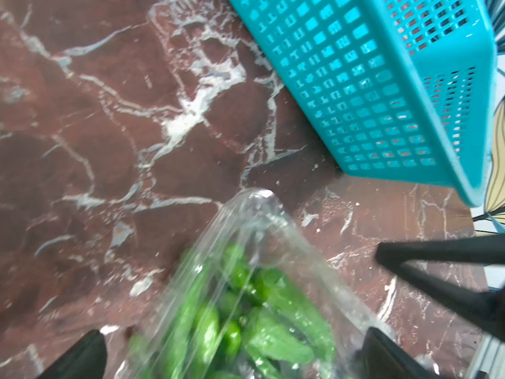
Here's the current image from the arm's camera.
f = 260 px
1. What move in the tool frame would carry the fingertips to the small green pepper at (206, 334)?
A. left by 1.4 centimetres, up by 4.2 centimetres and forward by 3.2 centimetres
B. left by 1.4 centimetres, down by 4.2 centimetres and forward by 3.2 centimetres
B
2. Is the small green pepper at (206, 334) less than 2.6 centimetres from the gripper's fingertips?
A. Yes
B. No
B
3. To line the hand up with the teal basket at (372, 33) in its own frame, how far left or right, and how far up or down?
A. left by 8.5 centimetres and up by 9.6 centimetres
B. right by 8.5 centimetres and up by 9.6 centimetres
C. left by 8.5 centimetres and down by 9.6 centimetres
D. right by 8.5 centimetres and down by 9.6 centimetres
B
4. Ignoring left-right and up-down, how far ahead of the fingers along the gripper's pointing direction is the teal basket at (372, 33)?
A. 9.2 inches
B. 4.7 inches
B
